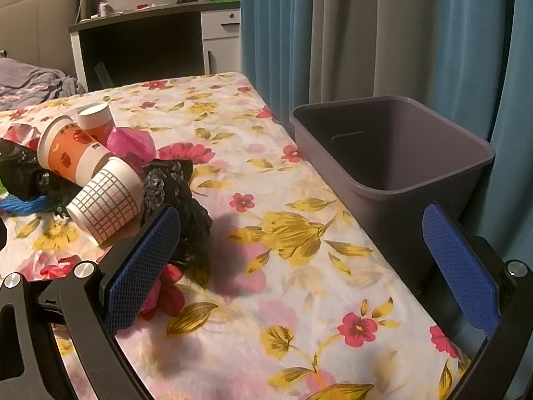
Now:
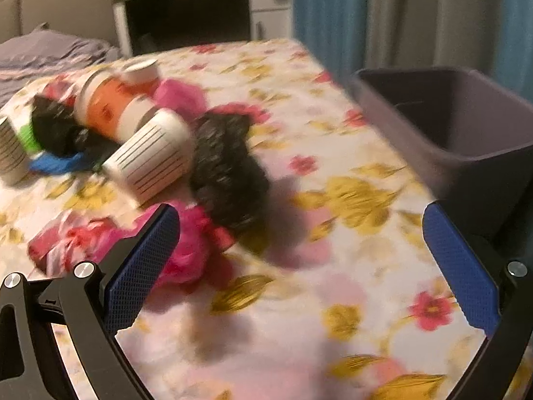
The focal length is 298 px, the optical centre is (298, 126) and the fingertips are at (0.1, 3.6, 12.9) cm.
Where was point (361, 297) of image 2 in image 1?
[293, 319]
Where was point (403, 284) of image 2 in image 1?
[330, 307]
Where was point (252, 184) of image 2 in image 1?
[194, 224]
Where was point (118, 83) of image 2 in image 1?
[75, 130]
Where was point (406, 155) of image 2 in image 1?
[336, 190]
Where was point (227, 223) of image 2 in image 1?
[175, 259]
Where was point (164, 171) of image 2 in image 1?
[118, 213]
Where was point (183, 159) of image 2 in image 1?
[134, 203]
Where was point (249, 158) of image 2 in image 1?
[192, 200]
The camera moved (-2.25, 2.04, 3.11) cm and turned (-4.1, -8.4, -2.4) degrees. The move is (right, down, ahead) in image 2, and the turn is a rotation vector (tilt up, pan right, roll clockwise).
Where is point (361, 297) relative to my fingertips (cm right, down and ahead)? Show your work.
In image 1: (293, 319)
Lens distortion: too large to triangulate
Depth by eye ≈ 17.2 cm
Right of the camera ≈ 4.2 cm
Down from the camera ≈ 11.4 cm
Offset = (right, down, depth) - fingertips = (4.2, 11.4, 17.2) - (0.1, 3.6, 12.9) = (4.1, 7.8, 4.3) cm
Is that point where the fingertips would close? no
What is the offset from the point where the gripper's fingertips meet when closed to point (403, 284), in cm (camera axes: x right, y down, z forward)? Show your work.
In image 1: (330, 307)
Lens distortion: too large to triangulate
Depth by eye ≈ 17.7 cm
Right of the camera ≈ 7.3 cm
Down from the camera ≈ 11.0 cm
Offset = (right, down, depth) - fingertips = (7.3, 11.0, 17.7) - (0.1, 3.6, 12.9) = (7.2, 7.4, 4.8) cm
Is that point where the fingertips would close? no
